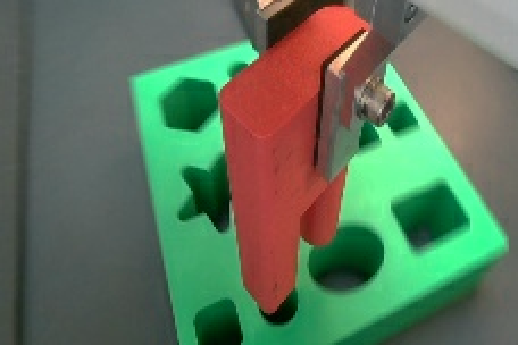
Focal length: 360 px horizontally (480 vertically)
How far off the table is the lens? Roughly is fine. 26 centimeters.
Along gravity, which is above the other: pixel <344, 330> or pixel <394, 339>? Pixel <344, 330>.
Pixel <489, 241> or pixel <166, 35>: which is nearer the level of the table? Pixel <166, 35>.
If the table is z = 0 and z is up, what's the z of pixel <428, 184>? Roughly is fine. 5 centimeters.
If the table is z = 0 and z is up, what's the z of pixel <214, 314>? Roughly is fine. 4 centimeters.
